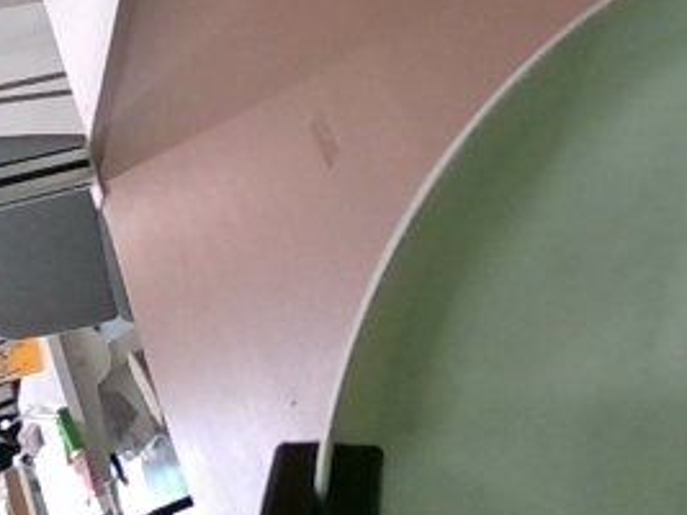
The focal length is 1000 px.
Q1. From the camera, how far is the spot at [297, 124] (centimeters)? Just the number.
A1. 58.0

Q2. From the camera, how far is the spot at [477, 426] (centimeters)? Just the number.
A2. 17.0

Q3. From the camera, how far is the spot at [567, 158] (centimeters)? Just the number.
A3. 15.5

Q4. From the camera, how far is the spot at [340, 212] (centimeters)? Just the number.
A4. 55.7

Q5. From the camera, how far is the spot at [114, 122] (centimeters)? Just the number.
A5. 101.1

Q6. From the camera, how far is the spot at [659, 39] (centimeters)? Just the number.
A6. 14.6

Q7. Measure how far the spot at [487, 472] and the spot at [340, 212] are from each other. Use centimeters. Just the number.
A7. 39.0

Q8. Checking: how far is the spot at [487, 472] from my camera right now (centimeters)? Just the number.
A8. 17.3

